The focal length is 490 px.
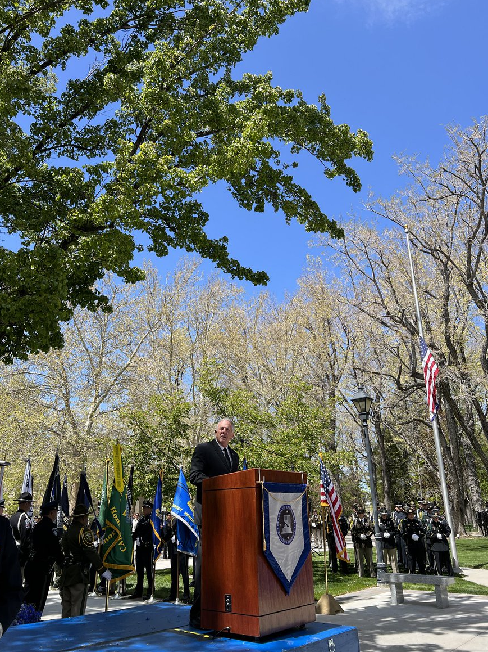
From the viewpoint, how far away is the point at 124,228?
25.8 feet

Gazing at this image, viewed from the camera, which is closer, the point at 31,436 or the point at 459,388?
the point at 459,388

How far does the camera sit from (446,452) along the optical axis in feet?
88.2

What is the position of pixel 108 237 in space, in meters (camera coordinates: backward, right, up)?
(-7.54, -2.08, 1.35)

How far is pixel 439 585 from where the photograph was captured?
9256mm

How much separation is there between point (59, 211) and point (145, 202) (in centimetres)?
177

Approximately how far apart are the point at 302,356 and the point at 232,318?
4.94 metres

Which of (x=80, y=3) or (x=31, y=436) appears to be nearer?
(x=80, y=3)

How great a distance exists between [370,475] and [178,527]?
15.8 feet

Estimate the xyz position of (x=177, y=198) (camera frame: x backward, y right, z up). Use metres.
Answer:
(-8.65, -1.16, 2.23)

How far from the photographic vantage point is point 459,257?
20.0 m

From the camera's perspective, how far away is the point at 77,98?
884 centimetres

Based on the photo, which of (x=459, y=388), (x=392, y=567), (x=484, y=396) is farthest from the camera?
(x=484, y=396)

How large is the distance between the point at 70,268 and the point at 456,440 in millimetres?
24714

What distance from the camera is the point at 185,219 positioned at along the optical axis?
9.15m

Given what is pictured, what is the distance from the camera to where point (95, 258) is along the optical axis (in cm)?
830

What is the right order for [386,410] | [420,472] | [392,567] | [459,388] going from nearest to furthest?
[392,567] < [459,388] < [386,410] < [420,472]

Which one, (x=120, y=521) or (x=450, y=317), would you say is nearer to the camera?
(x=120, y=521)

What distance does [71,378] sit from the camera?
84.5ft

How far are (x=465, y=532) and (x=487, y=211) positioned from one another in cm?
2178

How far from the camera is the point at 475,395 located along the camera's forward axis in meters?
18.2

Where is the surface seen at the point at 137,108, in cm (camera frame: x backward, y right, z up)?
(-813, -175, 359)

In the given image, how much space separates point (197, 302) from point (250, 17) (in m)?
21.0
